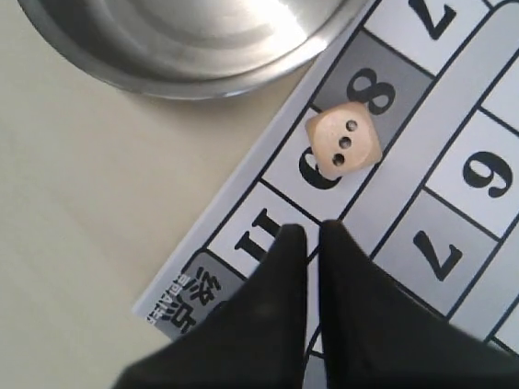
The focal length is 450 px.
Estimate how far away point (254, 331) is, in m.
0.07
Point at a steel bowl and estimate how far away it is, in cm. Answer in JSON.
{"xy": [182, 23], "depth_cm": 23.5}
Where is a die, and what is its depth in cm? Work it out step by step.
Position in the image: (342, 133)
Edge pixels: (312, 151), (374, 128)
Apparent size = sqrt((374 - 312)^2 + (151 - 128)^2) = 66 px
Actual size: about 2.9 cm
Depth = focal length * actual size / apparent size = 450 * 2.9 / 66 = 19.8 cm
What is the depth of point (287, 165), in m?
0.23
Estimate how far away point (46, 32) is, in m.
0.20
